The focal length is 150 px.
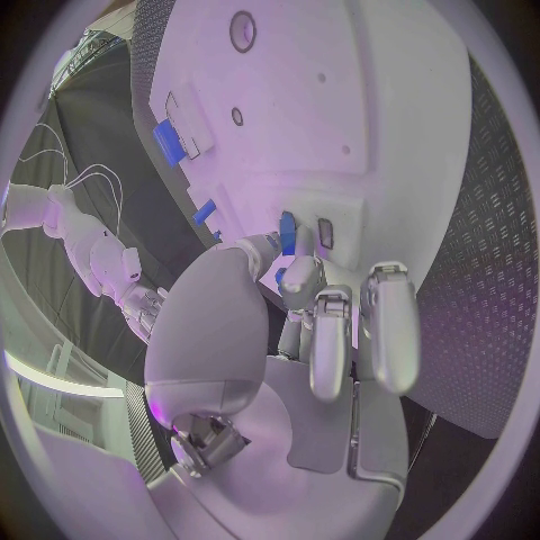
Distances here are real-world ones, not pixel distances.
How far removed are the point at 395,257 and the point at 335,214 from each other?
0.156 ft

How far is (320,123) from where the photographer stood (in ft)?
0.201

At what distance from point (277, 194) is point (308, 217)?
0.033m

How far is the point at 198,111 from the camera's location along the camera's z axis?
114 millimetres

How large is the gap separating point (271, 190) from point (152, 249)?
3.738 feet

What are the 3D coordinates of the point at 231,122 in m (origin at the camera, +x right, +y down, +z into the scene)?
(-0.033, -0.099, 0.100)

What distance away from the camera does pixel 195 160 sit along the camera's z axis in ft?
0.635

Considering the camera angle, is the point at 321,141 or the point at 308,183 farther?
the point at 308,183

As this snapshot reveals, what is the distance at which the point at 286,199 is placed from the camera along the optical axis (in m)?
0.118

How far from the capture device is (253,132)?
9.3 centimetres

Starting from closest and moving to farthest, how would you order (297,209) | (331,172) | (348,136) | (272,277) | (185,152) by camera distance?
(348,136) < (331,172) < (297,209) < (185,152) < (272,277)

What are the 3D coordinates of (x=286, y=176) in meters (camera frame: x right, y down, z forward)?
(0.011, -0.060, 0.109)

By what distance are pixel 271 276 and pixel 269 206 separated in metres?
0.152

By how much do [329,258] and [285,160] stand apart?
73 mm

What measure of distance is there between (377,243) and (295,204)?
0.213ft

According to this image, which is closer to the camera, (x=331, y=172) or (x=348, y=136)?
(x=348, y=136)

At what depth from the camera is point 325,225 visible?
0.105m

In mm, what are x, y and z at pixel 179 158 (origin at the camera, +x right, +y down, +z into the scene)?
(-141, -141, 184)

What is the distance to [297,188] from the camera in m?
0.108

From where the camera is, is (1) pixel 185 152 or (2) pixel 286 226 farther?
(1) pixel 185 152

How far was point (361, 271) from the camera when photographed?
0.116m

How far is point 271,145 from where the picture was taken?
0.299ft

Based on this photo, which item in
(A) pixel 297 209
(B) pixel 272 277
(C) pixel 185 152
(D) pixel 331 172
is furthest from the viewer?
(B) pixel 272 277
